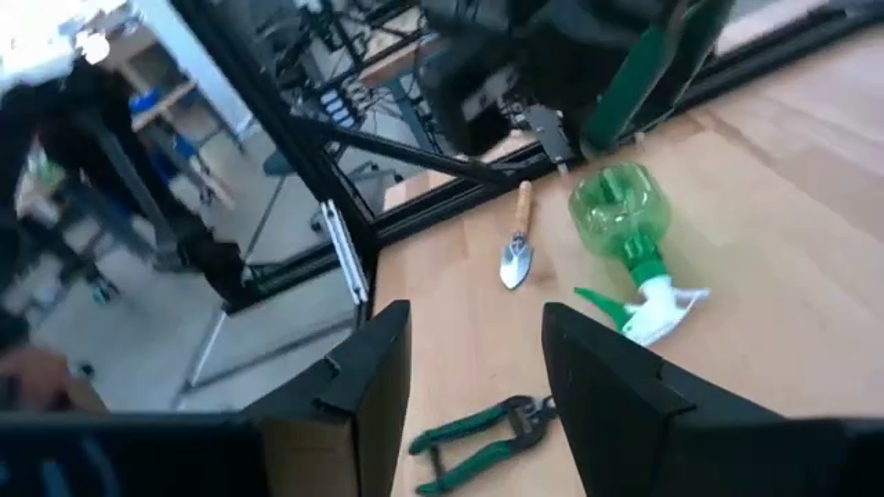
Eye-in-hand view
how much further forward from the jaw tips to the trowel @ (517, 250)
15.6 in

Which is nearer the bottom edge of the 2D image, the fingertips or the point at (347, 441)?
the point at (347, 441)

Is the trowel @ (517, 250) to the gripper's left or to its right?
right

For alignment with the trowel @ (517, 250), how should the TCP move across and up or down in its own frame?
3.1 in to the right, 5.3 in down

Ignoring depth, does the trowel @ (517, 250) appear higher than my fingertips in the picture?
yes

